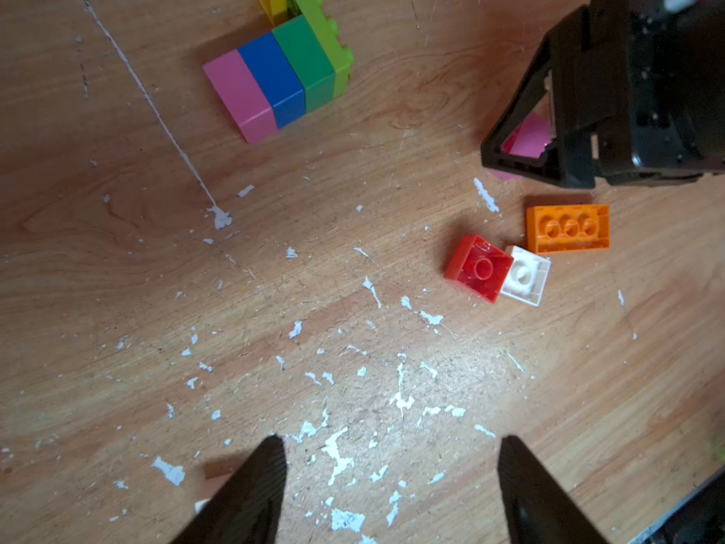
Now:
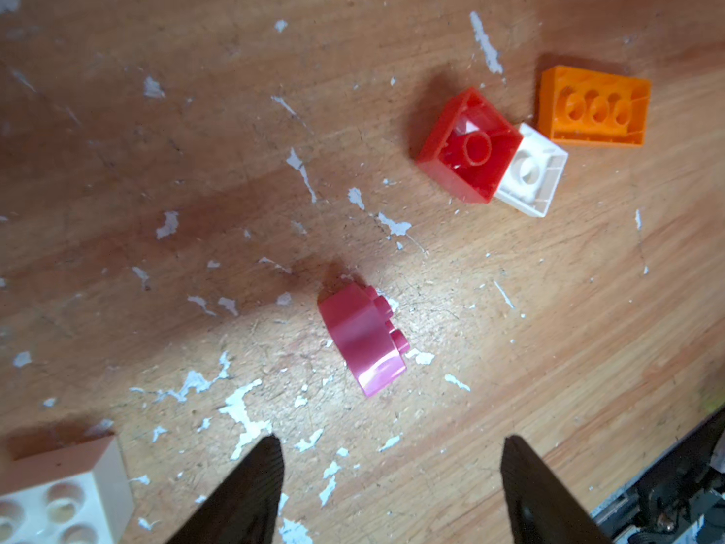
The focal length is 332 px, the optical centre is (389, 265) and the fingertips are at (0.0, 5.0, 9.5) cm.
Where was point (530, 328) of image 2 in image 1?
[540, 387]
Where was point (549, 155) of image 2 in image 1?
[538, 262]
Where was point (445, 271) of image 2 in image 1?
[469, 347]
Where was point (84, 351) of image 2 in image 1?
[247, 409]
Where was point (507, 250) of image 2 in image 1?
[514, 328]
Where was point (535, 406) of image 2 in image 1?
[552, 451]
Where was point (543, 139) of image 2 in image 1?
[531, 254]
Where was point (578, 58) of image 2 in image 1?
[551, 195]
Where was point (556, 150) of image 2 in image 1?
[542, 259]
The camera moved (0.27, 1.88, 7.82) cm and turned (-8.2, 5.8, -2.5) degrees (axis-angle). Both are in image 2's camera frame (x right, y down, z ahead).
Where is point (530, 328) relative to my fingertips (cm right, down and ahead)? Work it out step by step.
Match in image 1: (540, 387)
Lens distortion: small
With the camera's turn undone = (540, 387) rotated by (8.2, -5.8, 2.5) degrees = (492, 337)
Parallax in x = 492 - 530 = -38 px
Pixels from centre = 492 - 389 = 103 px
Depth = (focal length * move right - pixels from centre * move ahead) / parallax = (332 * 0.27 - 103 * 7.82) / (-38) = (89.64 - 805.46) / (-38) = -715.82 / (-38) = 18.8 cm
Right of the camera ~ 8.0 cm
Down from the camera ~ 3.4 cm
Offset = (right, down, depth) - fingertips = (8.0, 3.4, 18.8) - (0.0, 5.0, 9.5) = (8.0, -1.6, 9.3) cm
Would closing now pinch that exact spot? no
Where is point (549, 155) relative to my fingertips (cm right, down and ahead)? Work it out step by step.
Match in image 1: (538, 262)
Lens distortion: small, but non-square pixels can throw off triangulation
Depth ~ 16.2 cm
Right of the camera ~ 7.8 cm
Down from the camera ~ -5.0 cm
Offset = (right, down, depth) - fingertips = (7.8, -5.0, 16.2) - (0.0, 5.0, 9.5) = (7.8, -10.0, 6.7) cm
Would closing now pinch that exact spot? no
